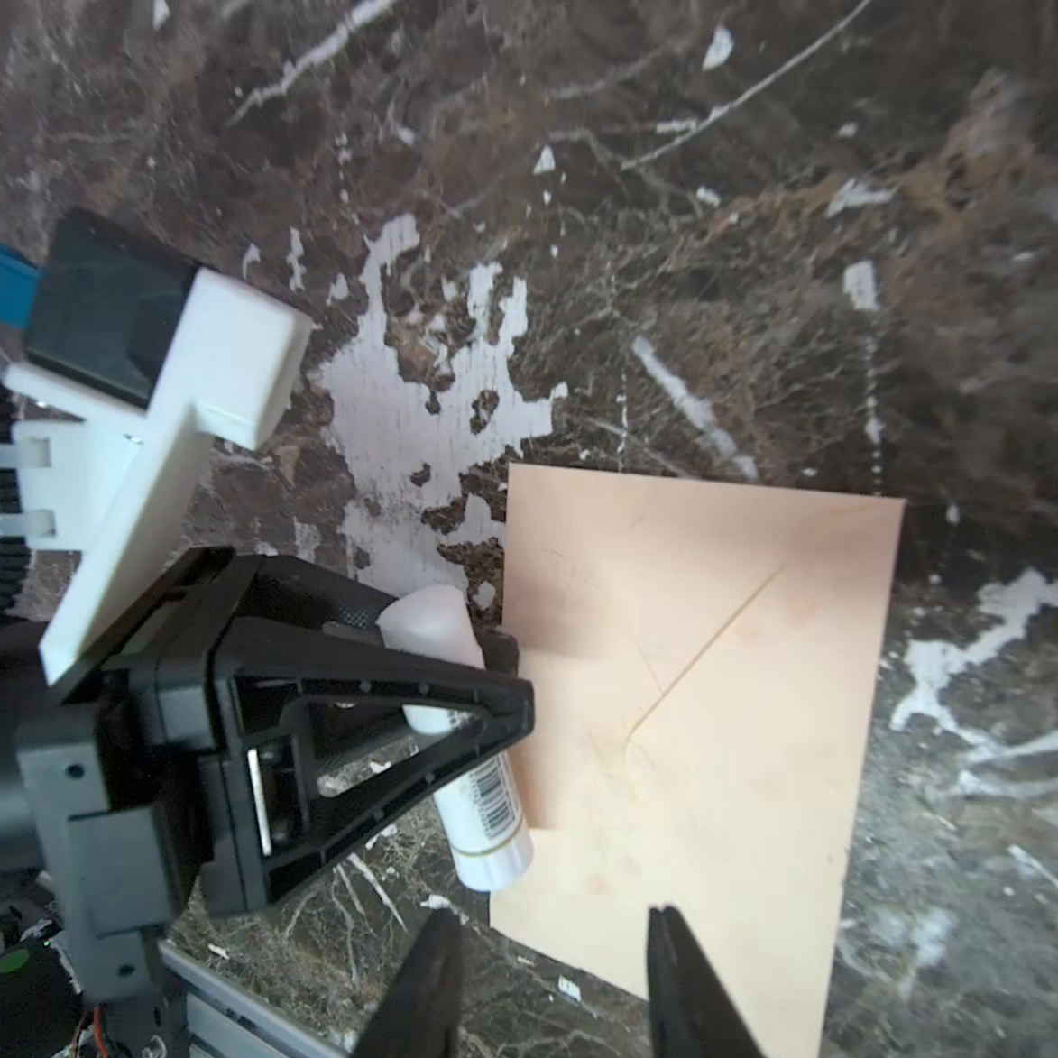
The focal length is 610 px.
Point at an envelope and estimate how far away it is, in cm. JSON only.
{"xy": [702, 701], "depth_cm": 17.8}
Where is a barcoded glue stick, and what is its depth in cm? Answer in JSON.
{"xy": [490, 814], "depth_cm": 18.2}
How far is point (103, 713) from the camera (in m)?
0.114
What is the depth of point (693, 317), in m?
0.166
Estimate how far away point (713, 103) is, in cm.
15.7
